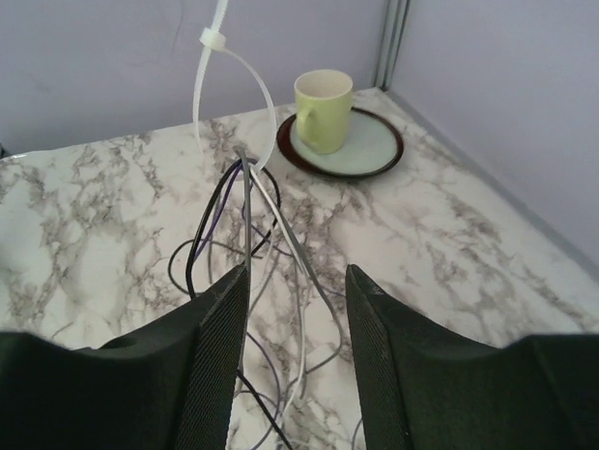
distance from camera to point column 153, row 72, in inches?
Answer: Somewhere near 25.7 inches.
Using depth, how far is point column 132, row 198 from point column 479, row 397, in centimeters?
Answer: Close to 57.1 centimeters.
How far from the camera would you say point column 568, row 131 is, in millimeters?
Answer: 494 millimeters or so.
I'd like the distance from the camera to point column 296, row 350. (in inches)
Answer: That's 15.5 inches.
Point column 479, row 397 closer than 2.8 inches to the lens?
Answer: yes
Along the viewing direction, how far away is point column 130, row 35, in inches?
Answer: It's about 23.7 inches away.
